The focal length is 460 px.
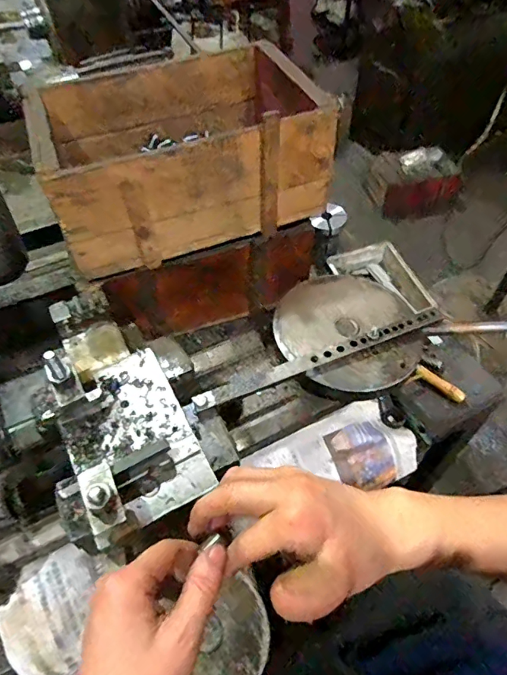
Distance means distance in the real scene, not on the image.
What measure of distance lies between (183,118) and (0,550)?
0.620m

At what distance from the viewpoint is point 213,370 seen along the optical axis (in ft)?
1.978

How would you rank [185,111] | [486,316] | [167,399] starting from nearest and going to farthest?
[167,399]
[185,111]
[486,316]

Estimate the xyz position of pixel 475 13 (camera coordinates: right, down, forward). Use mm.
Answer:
(918, -1343, 1922)

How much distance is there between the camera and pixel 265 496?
0.942 feet

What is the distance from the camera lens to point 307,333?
0.596m

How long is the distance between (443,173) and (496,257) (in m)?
0.455

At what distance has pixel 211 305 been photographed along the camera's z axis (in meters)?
0.749

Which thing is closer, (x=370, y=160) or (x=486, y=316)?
(x=486, y=316)

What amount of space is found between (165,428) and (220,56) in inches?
21.75

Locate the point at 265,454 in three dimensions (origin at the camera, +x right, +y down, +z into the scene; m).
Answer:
(0.016, 0.156, 0.616)

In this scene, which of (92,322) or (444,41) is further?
(444,41)

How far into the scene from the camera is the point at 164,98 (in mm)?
687

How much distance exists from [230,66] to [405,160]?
5.784 ft

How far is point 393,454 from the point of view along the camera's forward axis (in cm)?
63.4

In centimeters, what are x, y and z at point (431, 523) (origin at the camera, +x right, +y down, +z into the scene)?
(12.0, 12.5, 31.2)

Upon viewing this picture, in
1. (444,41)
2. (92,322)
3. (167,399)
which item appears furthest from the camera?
(444,41)

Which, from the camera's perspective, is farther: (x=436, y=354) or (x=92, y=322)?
(x=436, y=354)

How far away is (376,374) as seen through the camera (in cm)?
56.1

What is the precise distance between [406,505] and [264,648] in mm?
171

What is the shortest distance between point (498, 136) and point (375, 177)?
0.676 m

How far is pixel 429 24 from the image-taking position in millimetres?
2039

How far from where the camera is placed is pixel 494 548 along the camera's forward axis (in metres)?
0.305
